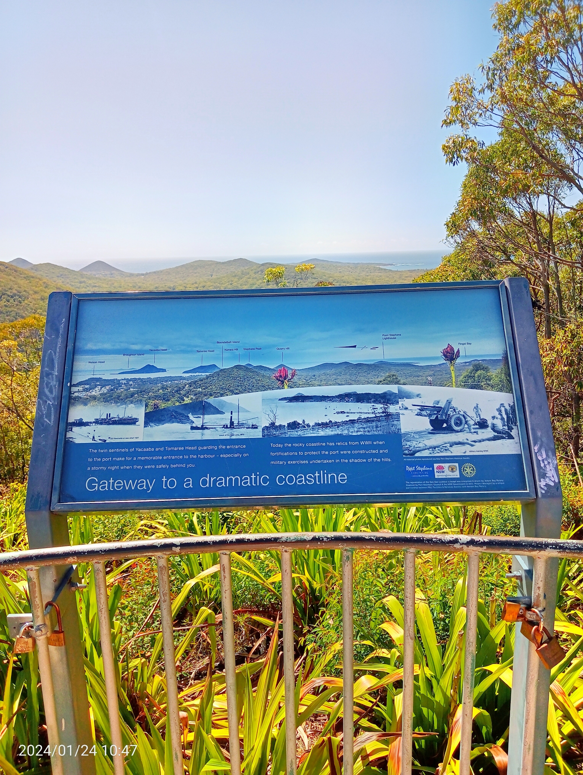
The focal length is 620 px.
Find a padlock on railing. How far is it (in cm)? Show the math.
Location: (543, 641)
Edge pixels: (528, 619), (557, 664)
Size in pixels = √((557 - 528)² + (664 - 619)²) = 54 px
Real size ≈ 8.1 cm
Depth = focal length × real size / size in pixels = 620 × 8.1 / 54 = 93.0 cm
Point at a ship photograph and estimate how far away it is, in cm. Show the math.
Location: (105, 422)
Edge pixels: (67, 423), (143, 421)
Size in pixels = √((143 - 67)² + (423 - 421)²) = 76 px
Real size ≈ 14.8 cm
Depth = focal length × real size / size in pixels = 620 × 14.8 / 76 = 120.7 cm
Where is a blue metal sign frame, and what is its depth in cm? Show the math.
Location: (519, 375)
Edge pixels: (35, 429), (542, 394)
Size in pixels = √((542 - 35)² + (429 - 394)²) = 508 px
Real size ≈ 95.7 cm
Depth = focal length × real size / size in pixels = 620 × 95.7 / 508 = 116.8 cm
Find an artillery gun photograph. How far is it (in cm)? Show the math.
Location: (456, 421)
Edge pixels: (400, 417), (515, 426)
Size in pixels = √((515 - 400)² + (426 - 417)²) = 115 px
Real size ≈ 22.0 cm
Depth = focal length × real size / size in pixels = 620 × 22.0 / 115 = 118.6 cm
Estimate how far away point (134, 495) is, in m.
1.147
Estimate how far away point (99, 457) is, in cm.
117.7
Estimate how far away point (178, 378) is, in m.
1.255
